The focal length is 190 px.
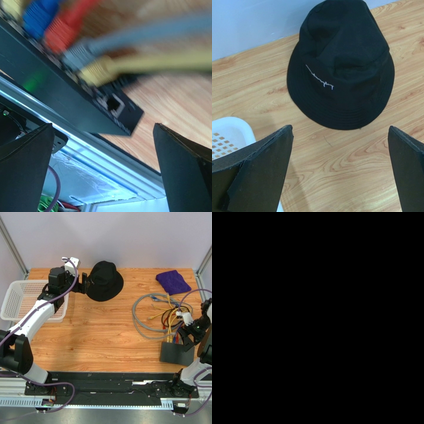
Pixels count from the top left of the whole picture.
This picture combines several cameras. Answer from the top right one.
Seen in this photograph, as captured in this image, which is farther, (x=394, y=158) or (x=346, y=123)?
(x=346, y=123)

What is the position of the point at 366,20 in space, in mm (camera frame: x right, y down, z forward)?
(83, -145, 318)

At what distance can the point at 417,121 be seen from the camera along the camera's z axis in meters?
0.378

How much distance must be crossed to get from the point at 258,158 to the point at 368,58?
0.259 metres

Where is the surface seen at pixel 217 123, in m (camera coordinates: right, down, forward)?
(-0.144, 0.026, 0.296)

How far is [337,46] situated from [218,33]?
0.874ft

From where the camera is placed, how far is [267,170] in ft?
0.331

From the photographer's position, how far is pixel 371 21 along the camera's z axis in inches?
12.60

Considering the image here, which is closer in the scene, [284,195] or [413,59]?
[284,195]

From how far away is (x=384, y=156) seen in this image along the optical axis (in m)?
0.358

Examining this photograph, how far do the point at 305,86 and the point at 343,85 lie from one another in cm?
11.4

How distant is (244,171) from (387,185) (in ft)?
1.070

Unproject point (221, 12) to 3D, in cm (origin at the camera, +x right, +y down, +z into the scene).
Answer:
(-18.1, -17.7, 38.4)

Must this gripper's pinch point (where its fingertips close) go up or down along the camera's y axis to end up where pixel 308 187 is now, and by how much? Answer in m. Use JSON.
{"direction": "down", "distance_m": 0.127}

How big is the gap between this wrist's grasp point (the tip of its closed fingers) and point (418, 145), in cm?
6.3

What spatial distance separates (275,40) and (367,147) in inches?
13.09

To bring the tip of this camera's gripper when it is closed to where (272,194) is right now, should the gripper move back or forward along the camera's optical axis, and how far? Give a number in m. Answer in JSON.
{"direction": "back", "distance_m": 0.039}

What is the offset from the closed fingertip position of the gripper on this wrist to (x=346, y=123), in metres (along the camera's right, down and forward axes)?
(0.040, 0.015, 0.229)

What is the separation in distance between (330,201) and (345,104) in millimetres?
175

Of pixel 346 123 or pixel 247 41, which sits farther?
pixel 247 41

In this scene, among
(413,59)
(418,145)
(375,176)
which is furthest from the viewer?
(413,59)

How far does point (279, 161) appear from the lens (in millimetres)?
120

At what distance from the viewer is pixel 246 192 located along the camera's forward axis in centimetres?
8.2

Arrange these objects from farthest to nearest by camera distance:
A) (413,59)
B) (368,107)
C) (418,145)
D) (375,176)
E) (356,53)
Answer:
1. (413,59)
2. (368,107)
3. (375,176)
4. (356,53)
5. (418,145)

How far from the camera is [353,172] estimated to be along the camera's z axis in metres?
0.352

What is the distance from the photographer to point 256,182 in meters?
0.089

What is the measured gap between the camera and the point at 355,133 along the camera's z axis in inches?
14.95
